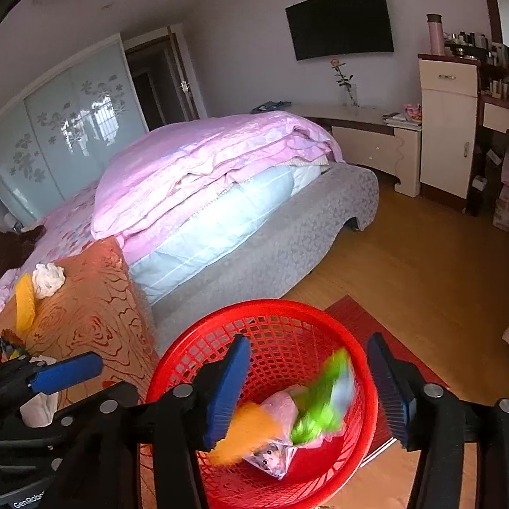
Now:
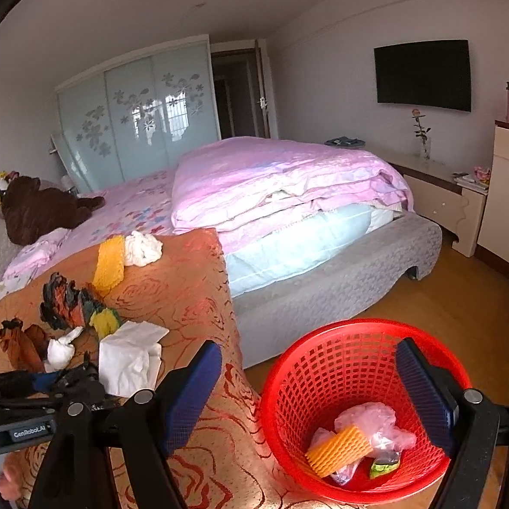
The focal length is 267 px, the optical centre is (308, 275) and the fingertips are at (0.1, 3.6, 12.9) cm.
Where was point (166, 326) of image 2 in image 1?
[59, 354]
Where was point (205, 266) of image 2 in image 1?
[95, 281]
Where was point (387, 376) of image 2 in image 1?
[312, 357]
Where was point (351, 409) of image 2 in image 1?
[271, 398]
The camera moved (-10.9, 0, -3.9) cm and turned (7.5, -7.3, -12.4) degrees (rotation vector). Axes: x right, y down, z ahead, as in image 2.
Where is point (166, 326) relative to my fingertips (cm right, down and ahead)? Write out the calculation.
Match in image 1: (59, 354)
Lens distortion: too large to triangulate
Estimated depth ≈ 24.9 cm
Right of the camera ≈ -15.0 cm
Down from the camera ≈ 5.4 cm
From the fingertips = (right, down, depth) − fingertips = (-15.0, 5.4, 24.9) − (0.1, 3.6, 12.9) = (-15.1, 1.8, 12.0) cm
Between the fingers? no
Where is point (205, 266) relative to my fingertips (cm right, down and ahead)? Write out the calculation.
Match in image 1: (95, 281)
Lens distortion: too large to triangulate
Estimated depth ≈ 34.9 cm
Right of the camera ≈ -14.3 cm
Down from the camera ≈ -1.2 cm
From the fingertips = (right, down, depth) − fingertips = (-14.3, -1.2, 34.9) − (0.1, 3.6, 12.9) = (-14.4, -4.8, 22.0) cm
Between the fingers? no
